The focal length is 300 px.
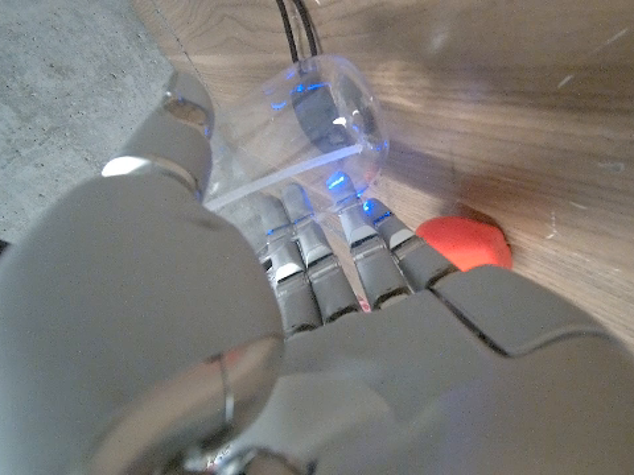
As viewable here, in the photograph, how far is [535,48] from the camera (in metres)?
0.102

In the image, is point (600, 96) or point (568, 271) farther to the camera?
point (568, 271)

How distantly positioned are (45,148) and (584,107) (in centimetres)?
89.7

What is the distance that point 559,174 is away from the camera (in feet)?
0.402

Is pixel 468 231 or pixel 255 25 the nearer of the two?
pixel 468 231

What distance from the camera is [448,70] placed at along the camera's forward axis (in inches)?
5.37

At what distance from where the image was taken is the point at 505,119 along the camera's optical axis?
0.419ft

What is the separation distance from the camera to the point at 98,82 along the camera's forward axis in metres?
0.687

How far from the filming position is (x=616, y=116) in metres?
0.094

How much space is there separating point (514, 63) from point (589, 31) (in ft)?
0.082

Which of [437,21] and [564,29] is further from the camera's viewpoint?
[437,21]

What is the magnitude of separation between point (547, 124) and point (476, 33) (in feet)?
0.146

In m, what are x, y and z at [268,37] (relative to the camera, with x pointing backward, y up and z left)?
(-0.259, 0.156, 0.040)

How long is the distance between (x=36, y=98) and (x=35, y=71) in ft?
0.149

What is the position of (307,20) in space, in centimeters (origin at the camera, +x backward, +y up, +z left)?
(-19.4, 12.8, 0.5)

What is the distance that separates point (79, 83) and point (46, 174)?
19.6 cm

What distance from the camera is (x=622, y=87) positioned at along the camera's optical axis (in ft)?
0.291

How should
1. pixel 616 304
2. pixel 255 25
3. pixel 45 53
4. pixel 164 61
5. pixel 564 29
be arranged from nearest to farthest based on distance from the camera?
pixel 564 29, pixel 616 304, pixel 255 25, pixel 45 53, pixel 164 61

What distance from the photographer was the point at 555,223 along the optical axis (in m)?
0.139

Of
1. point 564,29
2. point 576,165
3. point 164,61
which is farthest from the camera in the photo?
point 164,61

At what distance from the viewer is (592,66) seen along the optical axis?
0.302 feet

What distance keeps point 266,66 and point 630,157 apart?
0.955 feet

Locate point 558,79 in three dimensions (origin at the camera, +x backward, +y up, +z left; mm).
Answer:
(-102, 52, -87)
